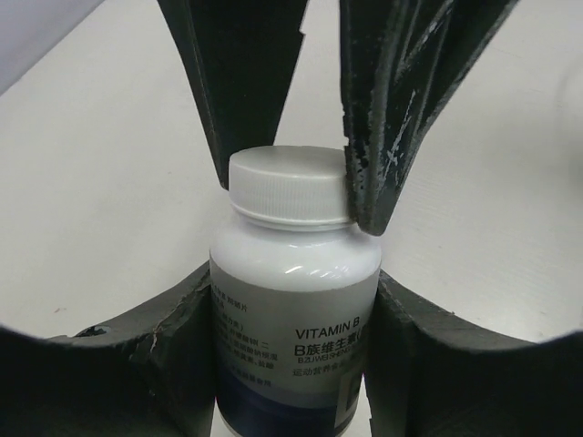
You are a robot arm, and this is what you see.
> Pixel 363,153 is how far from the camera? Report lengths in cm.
7.6
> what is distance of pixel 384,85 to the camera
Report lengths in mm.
67
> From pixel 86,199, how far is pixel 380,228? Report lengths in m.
0.383
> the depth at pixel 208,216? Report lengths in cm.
35.8
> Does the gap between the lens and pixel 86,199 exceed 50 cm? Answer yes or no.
No
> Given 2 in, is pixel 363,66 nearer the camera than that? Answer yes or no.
No
